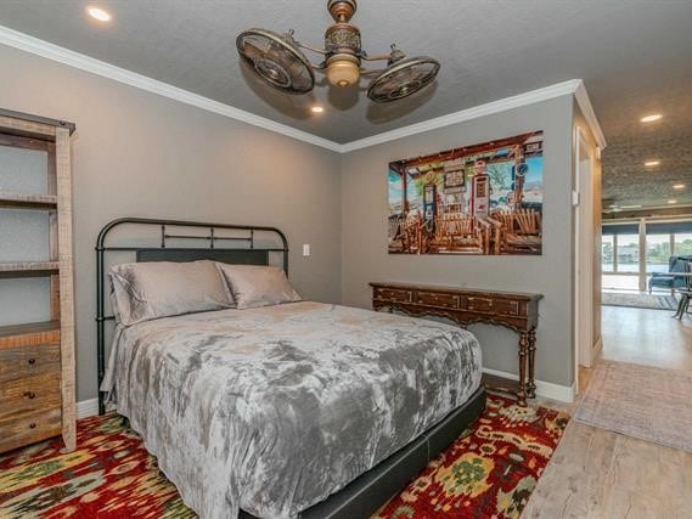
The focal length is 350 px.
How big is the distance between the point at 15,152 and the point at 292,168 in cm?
229

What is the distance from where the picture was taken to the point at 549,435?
229cm

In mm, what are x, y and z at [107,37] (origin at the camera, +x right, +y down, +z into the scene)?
(-1530, -1430, 2301)

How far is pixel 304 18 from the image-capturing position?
2086 millimetres

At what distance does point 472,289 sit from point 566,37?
197cm

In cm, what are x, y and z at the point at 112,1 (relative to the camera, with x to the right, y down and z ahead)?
(-129, -142, 198)

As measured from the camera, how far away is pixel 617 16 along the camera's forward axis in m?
2.00

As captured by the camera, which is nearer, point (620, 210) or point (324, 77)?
point (324, 77)

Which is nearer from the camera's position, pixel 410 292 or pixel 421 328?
pixel 421 328

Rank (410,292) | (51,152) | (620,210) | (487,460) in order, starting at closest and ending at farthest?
(487,460), (51,152), (410,292), (620,210)

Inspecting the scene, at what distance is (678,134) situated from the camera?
402 cm

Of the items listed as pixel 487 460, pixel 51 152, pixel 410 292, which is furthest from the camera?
pixel 410 292

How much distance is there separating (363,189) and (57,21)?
3.00m

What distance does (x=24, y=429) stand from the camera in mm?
1989

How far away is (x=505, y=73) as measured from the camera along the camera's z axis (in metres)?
2.68

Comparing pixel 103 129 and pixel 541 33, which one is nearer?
pixel 541 33

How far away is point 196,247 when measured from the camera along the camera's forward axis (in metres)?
3.21

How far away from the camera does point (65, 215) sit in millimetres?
2072

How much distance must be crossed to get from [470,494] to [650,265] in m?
12.4

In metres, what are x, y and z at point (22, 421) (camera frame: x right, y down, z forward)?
(-1.78, 0.89, 1.98)

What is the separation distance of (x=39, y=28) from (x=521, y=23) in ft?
9.68

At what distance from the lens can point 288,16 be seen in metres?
2.07

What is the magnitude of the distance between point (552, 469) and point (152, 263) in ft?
9.53
